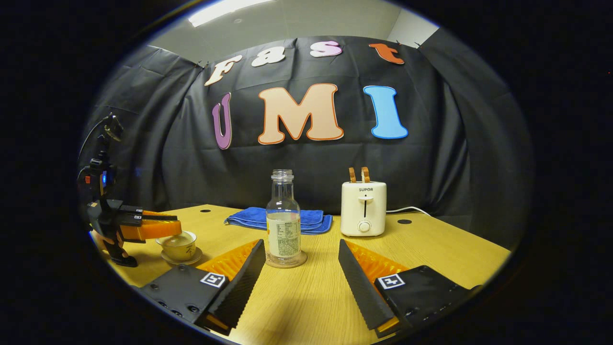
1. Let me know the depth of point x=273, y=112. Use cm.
~61.4 cm.
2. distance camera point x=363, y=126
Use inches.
~21.9 in.
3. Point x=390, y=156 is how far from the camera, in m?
~0.541 m.
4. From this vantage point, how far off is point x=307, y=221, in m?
~0.456 m.
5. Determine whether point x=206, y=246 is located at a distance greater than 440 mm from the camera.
No.
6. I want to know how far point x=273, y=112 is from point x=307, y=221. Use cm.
~52.5 cm.
